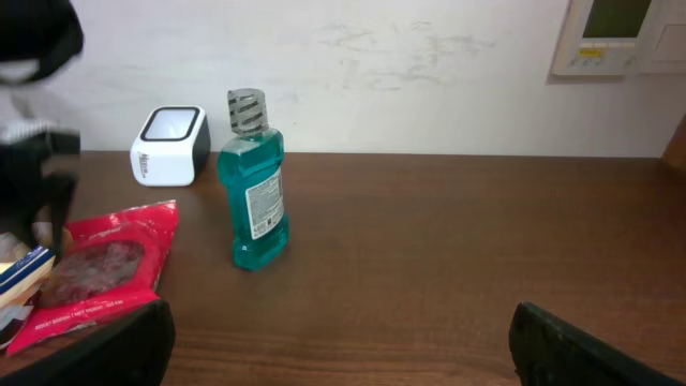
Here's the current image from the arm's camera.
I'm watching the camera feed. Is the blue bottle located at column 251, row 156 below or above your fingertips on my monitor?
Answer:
Above.
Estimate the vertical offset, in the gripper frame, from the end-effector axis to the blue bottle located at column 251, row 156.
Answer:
1in down.
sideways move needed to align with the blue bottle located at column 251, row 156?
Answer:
3in left.
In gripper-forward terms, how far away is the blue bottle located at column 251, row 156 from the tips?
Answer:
About 8in.
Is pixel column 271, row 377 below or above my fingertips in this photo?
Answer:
Below.
